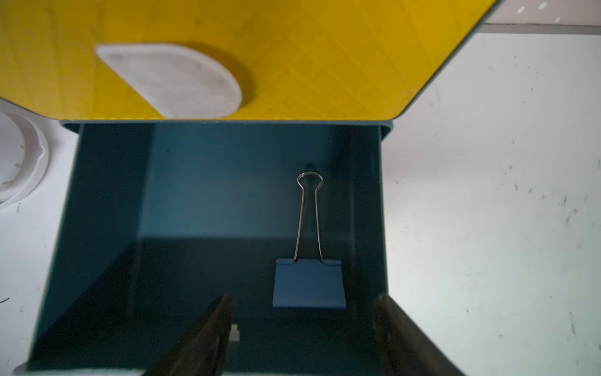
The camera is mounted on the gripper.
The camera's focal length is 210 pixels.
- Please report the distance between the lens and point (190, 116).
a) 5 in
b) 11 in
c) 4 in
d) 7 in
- c) 4 in
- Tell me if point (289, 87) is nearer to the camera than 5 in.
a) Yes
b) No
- a) Yes
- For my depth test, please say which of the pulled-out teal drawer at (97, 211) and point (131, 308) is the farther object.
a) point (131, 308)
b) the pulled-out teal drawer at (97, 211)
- a) point (131, 308)
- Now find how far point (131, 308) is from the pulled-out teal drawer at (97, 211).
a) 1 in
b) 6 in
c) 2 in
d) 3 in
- d) 3 in
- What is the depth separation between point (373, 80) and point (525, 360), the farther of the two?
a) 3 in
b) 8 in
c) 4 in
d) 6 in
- d) 6 in
